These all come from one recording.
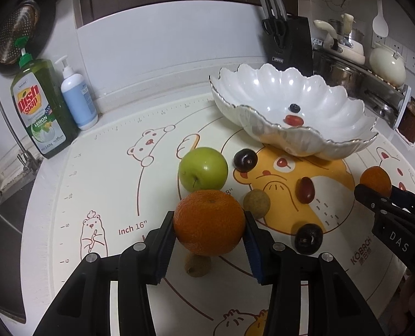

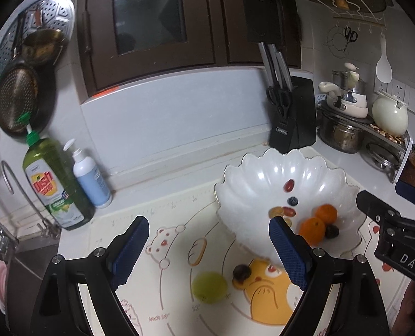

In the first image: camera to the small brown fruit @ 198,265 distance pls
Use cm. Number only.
11.1

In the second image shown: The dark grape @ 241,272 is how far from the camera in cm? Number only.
20.3

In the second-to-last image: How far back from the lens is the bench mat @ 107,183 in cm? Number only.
19.8

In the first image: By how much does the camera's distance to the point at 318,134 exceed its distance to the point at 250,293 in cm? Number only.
2.3

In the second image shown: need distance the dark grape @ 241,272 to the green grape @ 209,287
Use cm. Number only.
5.5

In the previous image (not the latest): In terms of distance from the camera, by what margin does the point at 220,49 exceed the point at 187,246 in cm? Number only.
30.0

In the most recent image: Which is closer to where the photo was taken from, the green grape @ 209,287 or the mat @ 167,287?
green grape

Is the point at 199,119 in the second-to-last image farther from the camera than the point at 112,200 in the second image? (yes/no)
no

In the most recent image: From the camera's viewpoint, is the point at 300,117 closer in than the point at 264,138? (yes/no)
yes

